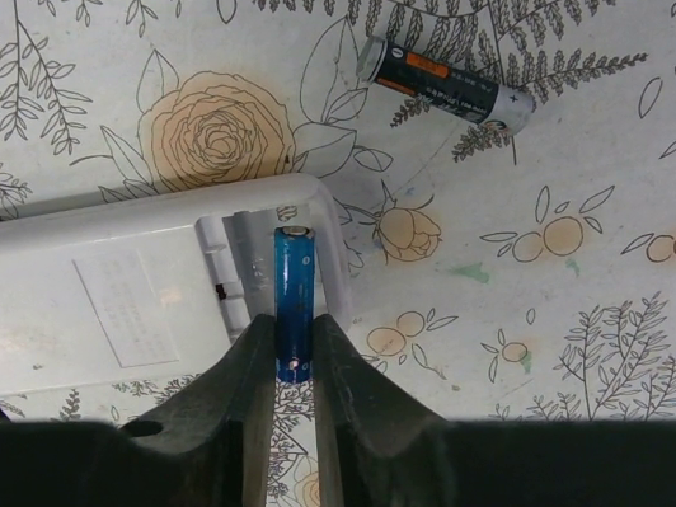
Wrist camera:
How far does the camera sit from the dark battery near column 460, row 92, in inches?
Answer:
5.0 in
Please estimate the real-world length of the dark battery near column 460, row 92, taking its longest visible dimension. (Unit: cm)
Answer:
4.2 cm
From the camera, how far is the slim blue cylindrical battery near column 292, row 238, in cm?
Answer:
13.3 cm
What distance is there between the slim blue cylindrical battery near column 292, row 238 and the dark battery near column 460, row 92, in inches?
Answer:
2.0 in
